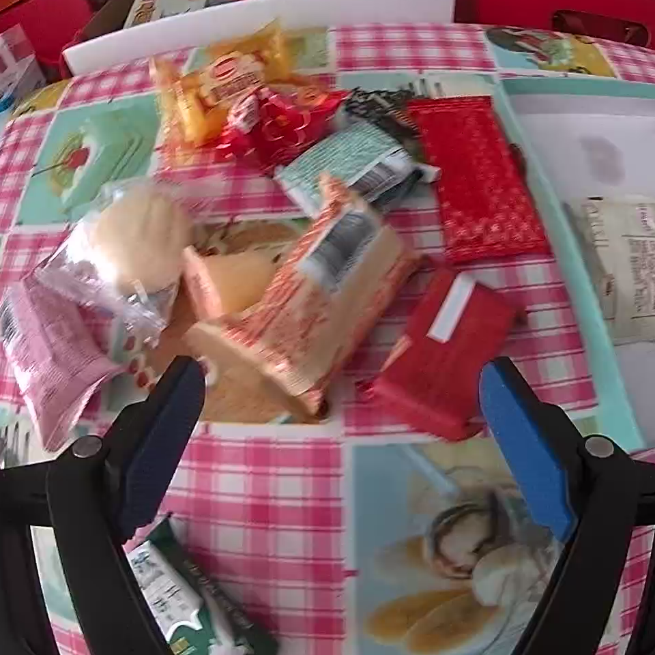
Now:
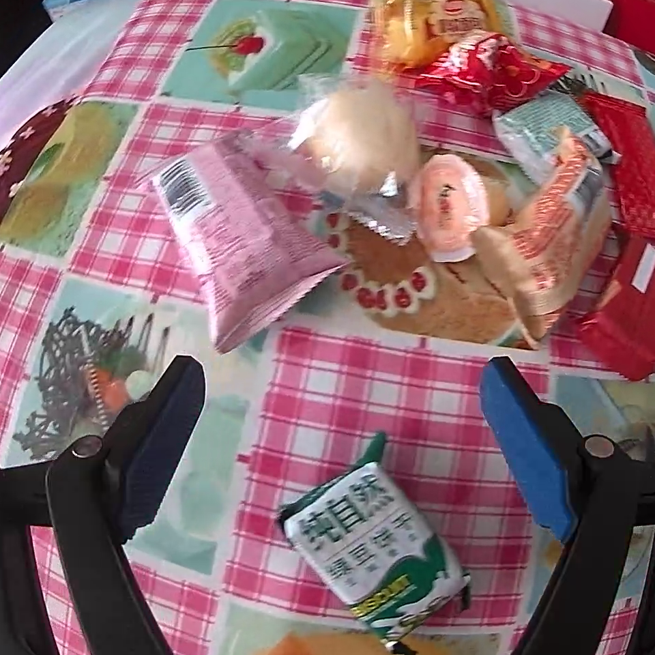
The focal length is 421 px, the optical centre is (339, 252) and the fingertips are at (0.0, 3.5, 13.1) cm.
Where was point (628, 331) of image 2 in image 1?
[419, 392]
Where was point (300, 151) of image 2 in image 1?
[78, 273]
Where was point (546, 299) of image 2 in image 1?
[294, 380]
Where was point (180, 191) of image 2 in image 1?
[6, 324]
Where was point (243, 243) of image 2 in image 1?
[37, 366]
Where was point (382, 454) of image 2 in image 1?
[173, 533]
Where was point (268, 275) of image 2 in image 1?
[58, 390]
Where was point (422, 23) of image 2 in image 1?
[194, 99]
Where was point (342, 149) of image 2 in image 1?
[100, 266]
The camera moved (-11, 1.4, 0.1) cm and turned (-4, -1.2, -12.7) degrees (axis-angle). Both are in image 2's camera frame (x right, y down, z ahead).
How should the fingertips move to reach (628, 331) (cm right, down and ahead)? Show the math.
Match in image 1: (419, 392)
Lens distortion: too large to triangulate
Depth ~ 15.6 cm
Right of the camera ~ 13.2 cm
Down from the camera ~ 3.6 cm
From the fingertips = (right, down, depth) - fingertips = (13.2, 3.6, 15.6) - (0.0, 3.5, 13.1) = (13.2, 0.1, 2.5) cm
Between the fingers? no
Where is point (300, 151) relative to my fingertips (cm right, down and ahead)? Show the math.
Match in image 1: (78, 273)
Lens distortion: too large to triangulate
Depth ~ 18.3 cm
Right of the camera = (x - centre x) * depth / focal length = (300 - 339) * 18.3 / 421 = -1.7 cm
Down from the camera = (y - centre y) * depth / focal length = (151 - 252) * 18.3 / 421 = -4.4 cm
From the fingertips = (right, down, depth) - fingertips = (-1.7, -4.4, 18.3) - (0.0, 3.5, 13.1) = (-1.7, -7.9, 5.2) cm
Between the fingers? no
